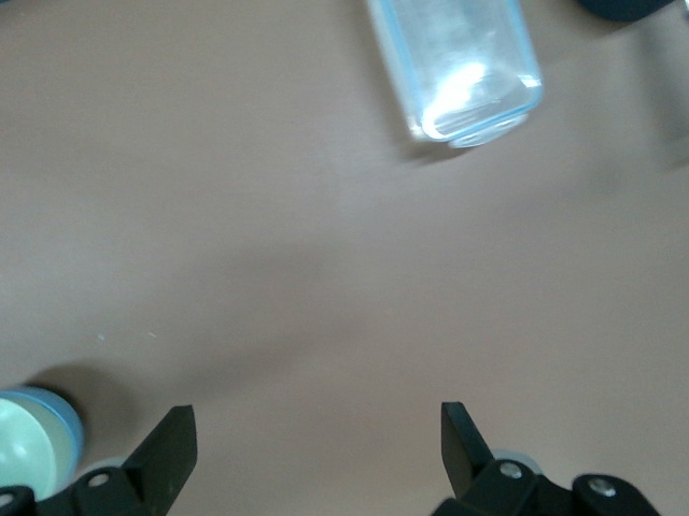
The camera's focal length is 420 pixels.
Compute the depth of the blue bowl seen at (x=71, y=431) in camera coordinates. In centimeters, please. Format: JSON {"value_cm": 45.7}
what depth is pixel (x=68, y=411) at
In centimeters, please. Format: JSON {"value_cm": 46.6}
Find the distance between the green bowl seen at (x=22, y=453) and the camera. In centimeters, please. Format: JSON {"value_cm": 44.0}
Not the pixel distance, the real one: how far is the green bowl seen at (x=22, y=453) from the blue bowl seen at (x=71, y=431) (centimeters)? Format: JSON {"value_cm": 4.7}
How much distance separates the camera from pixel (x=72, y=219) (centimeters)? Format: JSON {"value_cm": 47.8}
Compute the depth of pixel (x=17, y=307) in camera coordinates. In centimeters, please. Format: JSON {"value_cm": 48.9}
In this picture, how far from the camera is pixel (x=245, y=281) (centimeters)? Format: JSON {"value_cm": 50.3}
